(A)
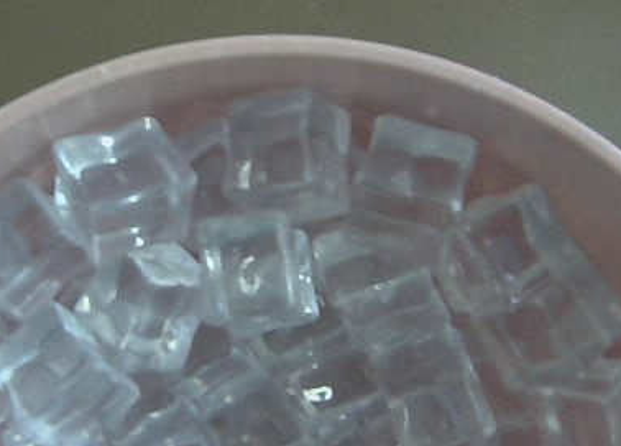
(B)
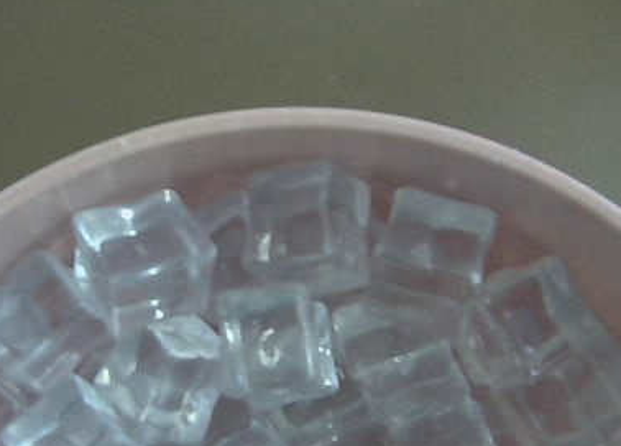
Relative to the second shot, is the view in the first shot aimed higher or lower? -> lower
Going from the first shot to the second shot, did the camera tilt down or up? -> up
